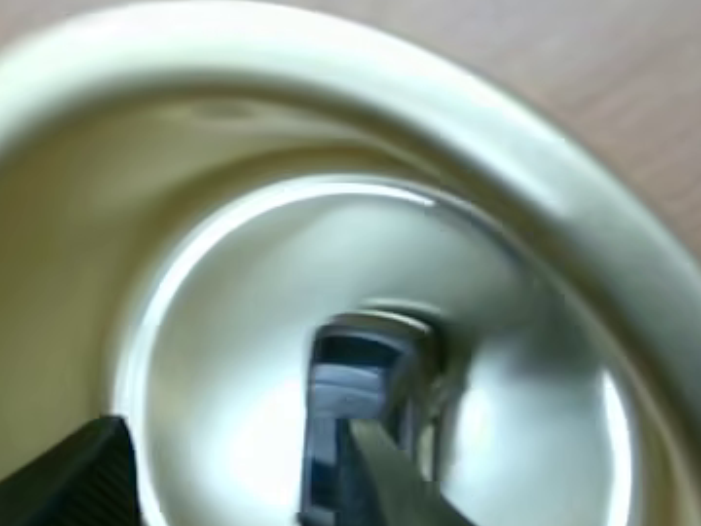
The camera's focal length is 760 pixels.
Give the depth of pixel (43, 4) relative to the camera. (in centimeters) Return JSON.
Answer:
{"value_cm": 19.1}
Pixel (509, 486) closer than 7 centimeters to the lens? Return JSON.
Answer:
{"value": false}
Is the camera more than 30 centimeters away from pixel (635, 178)? Return JSON.
Answer:
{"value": false}
What's the depth to pixel (361, 302) in centimeters? Return JSON.
Answer:
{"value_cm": 16.3}
Estimate the camera's range to pixel (228, 513). (in centimeters) Return JSON.
Answer:
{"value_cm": 17.9}
Camera distance of pixel (513, 466) in centimeters? Return JSON.
Answer:
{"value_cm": 15.6}
Where along the depth axis is pixel (698, 59), counting from the camera in centimeters? Return JSON.
Answer:
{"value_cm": 13.6}
